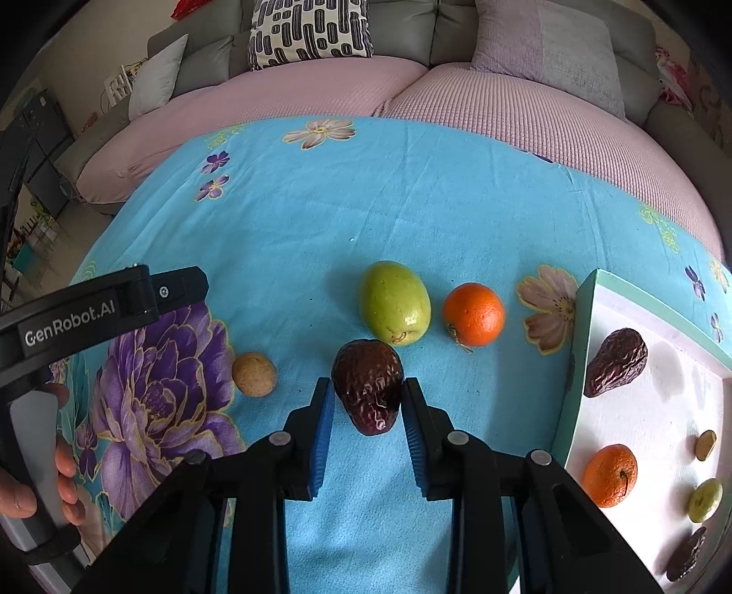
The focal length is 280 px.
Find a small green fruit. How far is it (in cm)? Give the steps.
Location: (395, 308)
Edges: (359, 303), (430, 303)
Size in pixels = 430 - 359 = 71 px
Physical size ≈ 3.8 cm
Depth = focal length × physical size / size in pixels = 280 × 3.8 / 71 = 15.0 cm
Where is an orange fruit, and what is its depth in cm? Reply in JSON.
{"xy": [474, 314], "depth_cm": 13.8}
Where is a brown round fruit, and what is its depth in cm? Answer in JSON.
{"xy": [252, 372], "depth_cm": 14.2}
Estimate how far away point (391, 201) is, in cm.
21.6
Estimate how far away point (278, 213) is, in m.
0.22
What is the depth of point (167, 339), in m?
0.17
